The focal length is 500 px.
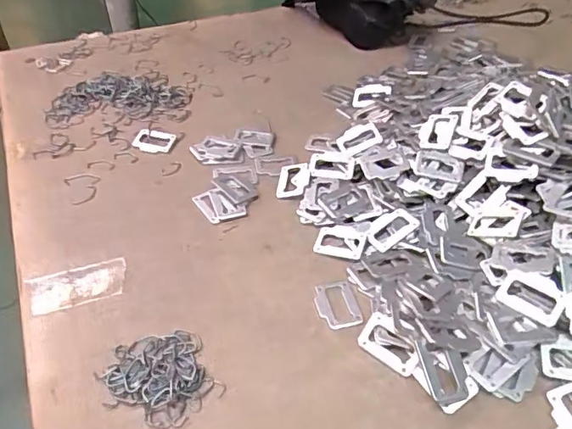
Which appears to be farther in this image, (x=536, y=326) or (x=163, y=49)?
(x=163, y=49)

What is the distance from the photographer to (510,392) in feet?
1.317

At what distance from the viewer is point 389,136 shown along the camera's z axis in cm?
62.0

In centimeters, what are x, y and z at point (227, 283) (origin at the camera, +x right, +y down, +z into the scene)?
(-5.7, 6.7, 48.9)

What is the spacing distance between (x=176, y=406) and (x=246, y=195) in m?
0.248

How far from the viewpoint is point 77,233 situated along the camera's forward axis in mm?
524

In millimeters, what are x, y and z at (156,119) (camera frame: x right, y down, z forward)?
(-178, -131, 692)

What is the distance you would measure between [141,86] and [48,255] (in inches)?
13.17

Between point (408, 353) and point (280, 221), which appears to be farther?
point (280, 221)

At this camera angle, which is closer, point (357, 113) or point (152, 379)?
point (152, 379)

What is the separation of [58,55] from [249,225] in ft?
1.725

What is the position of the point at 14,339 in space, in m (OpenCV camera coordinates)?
(-0.731, 0.337, 1.354)

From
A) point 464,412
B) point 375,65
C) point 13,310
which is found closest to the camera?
point 464,412

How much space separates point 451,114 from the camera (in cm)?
58.5

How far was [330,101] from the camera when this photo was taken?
742 millimetres

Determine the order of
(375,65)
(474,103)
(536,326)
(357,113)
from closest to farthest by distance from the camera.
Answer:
(536,326)
(474,103)
(357,113)
(375,65)

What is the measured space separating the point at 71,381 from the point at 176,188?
0.245 metres

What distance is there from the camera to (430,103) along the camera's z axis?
24.28 inches

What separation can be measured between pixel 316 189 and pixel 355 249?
96mm

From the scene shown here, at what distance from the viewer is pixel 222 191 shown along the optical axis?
578 millimetres

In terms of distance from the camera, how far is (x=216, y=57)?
83.5 cm

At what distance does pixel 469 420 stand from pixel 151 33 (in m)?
0.778

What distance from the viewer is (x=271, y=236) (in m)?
0.534
